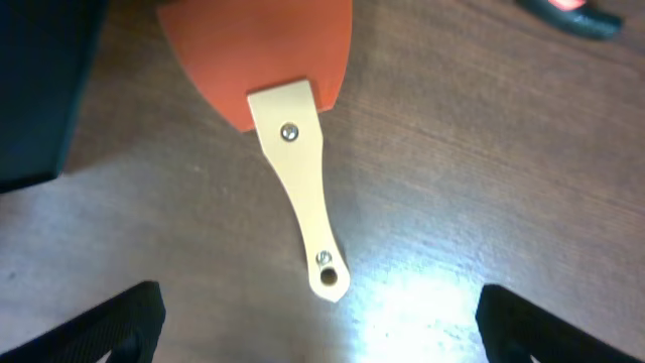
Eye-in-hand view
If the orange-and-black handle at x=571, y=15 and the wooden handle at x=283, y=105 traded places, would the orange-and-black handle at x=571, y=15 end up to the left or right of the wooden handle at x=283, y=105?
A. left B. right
A. left
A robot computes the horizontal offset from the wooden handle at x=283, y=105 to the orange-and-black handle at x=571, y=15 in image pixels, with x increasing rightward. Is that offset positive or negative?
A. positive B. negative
A. positive
